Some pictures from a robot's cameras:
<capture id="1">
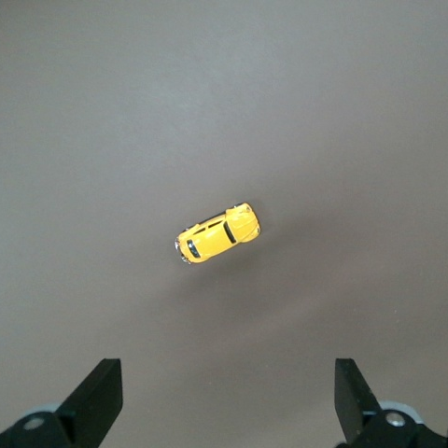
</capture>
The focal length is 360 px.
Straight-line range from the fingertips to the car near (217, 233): 285 mm.
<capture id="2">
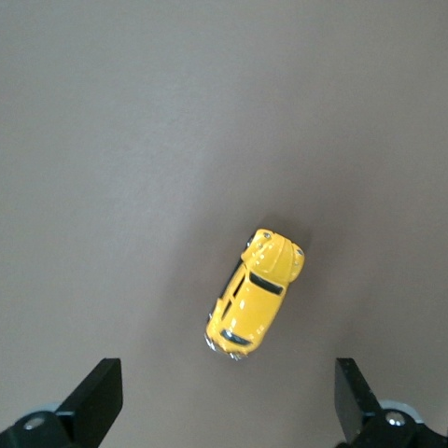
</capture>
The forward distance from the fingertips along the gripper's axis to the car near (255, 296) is 114 mm.
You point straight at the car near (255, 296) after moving 13 mm right and 0 mm up.
